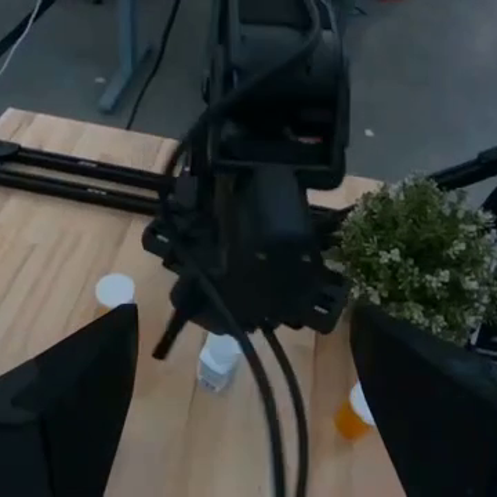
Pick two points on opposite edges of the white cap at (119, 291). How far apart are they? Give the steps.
Actual size ≈ 4.3 cm
Opposite edges: (95, 291), (134, 291)
Apparent size = 134 - 95 = 39 px
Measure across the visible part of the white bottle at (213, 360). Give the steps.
Actual size ≈ 4.0 cm
Opposite edges: (199, 356), (235, 368)
Apparent size = √((235 - 199)² + (368 - 356)²) = 38 px
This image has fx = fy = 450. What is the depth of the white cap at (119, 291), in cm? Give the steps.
Distance = focal length × actual size / apparent size = 450 × 4.3 / 39 = 49.6 cm
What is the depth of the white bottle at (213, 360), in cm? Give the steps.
Distance = focal length × actual size / apparent size = 450 × 4.0 / 38 = 47.4 cm
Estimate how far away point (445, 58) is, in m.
2.929
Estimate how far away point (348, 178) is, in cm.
78.6
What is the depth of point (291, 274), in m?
0.241
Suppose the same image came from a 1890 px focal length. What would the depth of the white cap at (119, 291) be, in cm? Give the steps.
Distance = focal length × actual size / apparent size = 1890 × 4.3 / 39 = 208.4 cm
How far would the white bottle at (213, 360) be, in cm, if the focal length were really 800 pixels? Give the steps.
Distance = focal length × actual size / apparent size = 800 × 4.0 / 38 = 84.2 cm
